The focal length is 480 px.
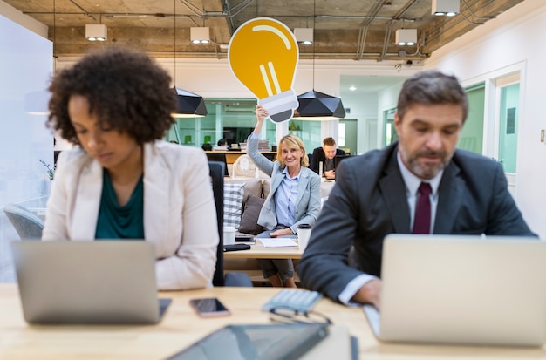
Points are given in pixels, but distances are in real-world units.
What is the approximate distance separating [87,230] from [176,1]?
24.1 feet

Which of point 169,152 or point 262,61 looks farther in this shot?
point 262,61

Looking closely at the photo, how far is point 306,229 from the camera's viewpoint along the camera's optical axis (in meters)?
2.74

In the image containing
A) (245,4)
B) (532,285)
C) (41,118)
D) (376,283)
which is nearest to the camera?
(532,285)

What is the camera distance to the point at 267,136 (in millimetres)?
11539

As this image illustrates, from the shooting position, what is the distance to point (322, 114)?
6.35 metres

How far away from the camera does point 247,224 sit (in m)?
4.12

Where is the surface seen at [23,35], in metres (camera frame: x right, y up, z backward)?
(-2.00, 1.16, -3.83)

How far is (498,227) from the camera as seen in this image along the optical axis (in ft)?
4.87

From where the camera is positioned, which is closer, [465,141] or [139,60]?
[139,60]

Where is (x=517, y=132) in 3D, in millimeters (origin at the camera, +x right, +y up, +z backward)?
(3462, 666, -6766)

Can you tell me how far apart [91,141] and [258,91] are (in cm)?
221

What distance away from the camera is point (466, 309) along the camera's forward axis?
3.15 ft

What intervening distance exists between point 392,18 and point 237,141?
455 cm

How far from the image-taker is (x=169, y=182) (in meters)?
1.39

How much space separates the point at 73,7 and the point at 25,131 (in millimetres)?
5352

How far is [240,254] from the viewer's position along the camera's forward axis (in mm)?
2844

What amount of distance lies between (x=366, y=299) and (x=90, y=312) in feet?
2.19

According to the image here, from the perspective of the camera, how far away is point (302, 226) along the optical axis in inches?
109

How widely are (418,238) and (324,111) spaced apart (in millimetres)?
5453

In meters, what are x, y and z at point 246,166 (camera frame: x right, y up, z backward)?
(-0.38, 0.20, -6.85)

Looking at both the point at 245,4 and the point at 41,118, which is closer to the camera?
the point at 41,118

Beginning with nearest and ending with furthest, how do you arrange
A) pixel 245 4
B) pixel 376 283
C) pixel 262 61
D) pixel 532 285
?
pixel 532 285 → pixel 376 283 → pixel 262 61 → pixel 245 4
